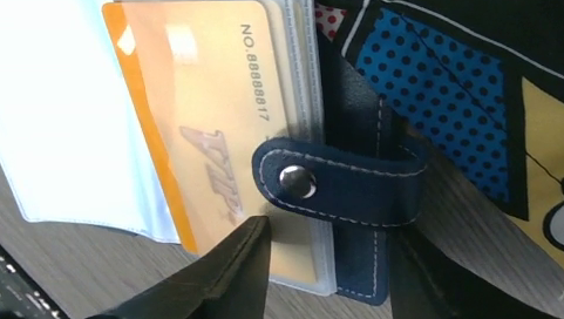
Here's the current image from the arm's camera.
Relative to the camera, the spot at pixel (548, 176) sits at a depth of 0.111m.
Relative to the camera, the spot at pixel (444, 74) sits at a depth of 0.110m.
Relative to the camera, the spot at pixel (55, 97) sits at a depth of 0.168m.
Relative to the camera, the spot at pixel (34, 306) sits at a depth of 0.293m.
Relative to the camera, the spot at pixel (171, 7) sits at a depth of 0.127m.
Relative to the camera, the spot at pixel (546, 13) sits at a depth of 0.095m.
